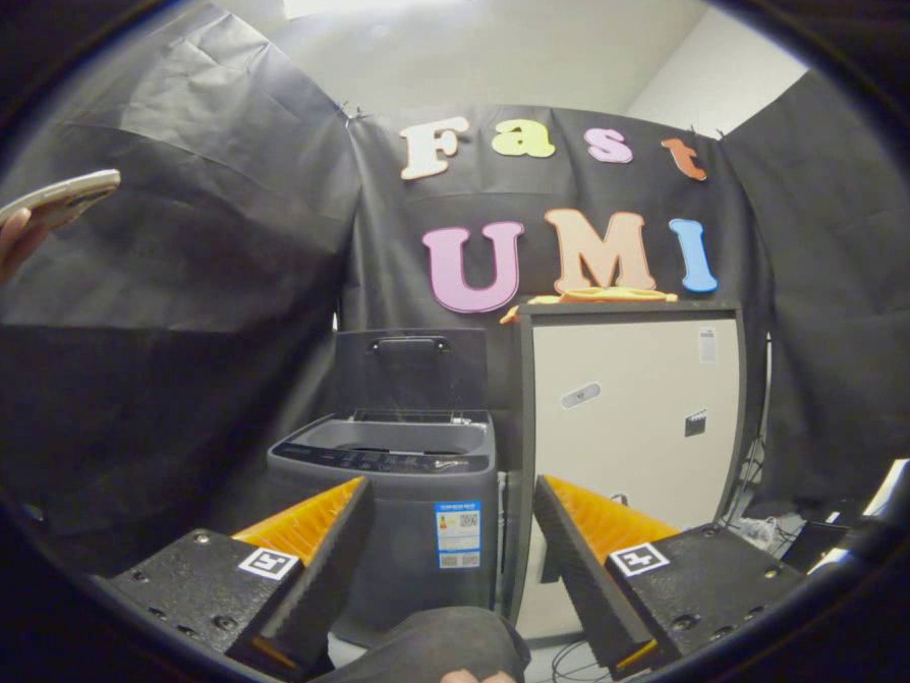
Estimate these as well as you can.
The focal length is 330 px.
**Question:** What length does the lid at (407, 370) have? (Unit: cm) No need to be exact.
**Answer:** approx. 34 centimetres

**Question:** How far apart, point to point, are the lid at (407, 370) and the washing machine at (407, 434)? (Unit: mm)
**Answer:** approx. 158 millimetres

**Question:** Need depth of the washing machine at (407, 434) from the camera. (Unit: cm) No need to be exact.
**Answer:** approx. 67 centimetres

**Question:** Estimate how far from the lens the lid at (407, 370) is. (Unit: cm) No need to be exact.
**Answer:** approx. 71 centimetres

